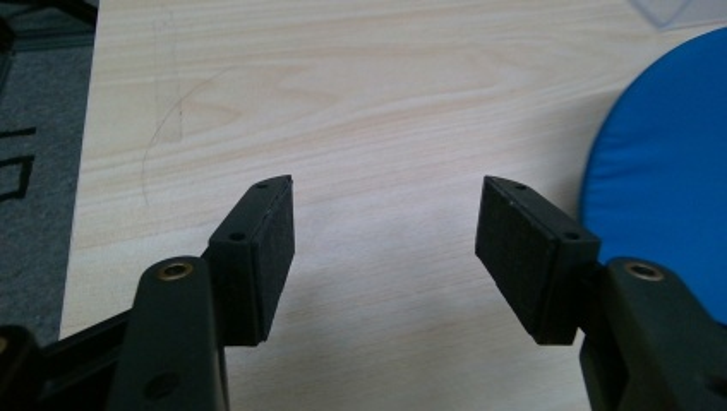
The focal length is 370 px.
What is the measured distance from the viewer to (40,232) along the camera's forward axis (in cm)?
78.4

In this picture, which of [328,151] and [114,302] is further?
[328,151]

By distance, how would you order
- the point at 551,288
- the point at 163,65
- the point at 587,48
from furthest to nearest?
the point at 587,48 → the point at 163,65 → the point at 551,288

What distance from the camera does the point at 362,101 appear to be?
161 millimetres

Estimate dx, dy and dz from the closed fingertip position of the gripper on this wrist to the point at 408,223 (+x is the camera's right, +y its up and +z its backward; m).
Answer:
(0.006, -0.004, -0.022)

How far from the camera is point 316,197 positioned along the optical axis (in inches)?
5.37

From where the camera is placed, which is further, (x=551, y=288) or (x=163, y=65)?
(x=163, y=65)

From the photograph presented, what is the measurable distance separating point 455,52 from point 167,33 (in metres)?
0.139

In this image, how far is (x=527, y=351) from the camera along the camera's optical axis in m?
0.114

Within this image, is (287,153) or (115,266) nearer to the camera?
(115,266)

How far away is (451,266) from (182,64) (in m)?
0.145

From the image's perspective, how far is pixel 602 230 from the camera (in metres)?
0.123

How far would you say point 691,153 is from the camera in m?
0.127

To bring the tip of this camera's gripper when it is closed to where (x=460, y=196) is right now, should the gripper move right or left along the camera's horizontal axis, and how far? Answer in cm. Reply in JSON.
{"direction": "right", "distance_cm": 2.7}

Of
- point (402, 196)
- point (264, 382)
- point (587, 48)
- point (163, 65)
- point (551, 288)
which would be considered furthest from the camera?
point (587, 48)

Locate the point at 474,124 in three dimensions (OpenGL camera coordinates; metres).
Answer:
(0.047, 0.035, -0.159)

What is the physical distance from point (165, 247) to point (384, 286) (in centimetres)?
7.4

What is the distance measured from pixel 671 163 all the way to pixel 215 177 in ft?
0.529

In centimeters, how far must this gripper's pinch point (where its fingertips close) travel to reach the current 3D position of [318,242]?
3.2

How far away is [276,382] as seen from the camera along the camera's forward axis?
10.6 centimetres

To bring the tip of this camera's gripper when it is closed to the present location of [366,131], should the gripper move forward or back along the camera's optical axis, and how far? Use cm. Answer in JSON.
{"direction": "forward", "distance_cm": 4.2}

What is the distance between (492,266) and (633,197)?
2.57 inches

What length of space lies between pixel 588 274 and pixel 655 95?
0.086m

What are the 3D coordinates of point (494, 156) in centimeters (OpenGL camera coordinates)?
(5.3, 2.0, -15.1)

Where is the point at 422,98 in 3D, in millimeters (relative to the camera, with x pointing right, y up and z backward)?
(26, 47, -164)

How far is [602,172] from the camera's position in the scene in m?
0.123

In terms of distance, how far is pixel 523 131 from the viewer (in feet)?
0.520
